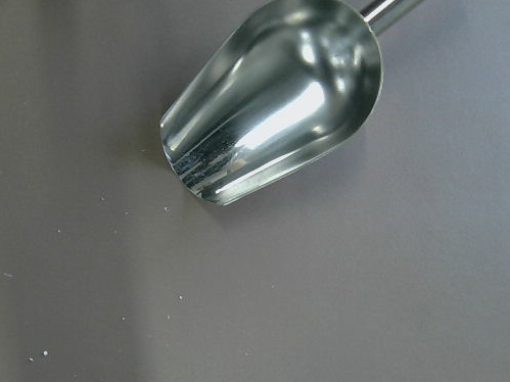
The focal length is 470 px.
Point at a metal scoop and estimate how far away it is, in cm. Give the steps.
Pixel: (290, 86)
Edges: (241, 25), (351, 135)
Apparent span = sqrt((351 - 241)**2 + (135 - 25)**2) = 156 px
True span ~ 9.4 cm
Distance = focal length * true span / apparent span = 470 * 9.4 / 156 = 28.3 cm
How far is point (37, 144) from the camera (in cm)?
32.2
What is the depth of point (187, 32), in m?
0.32
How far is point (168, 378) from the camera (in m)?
0.33
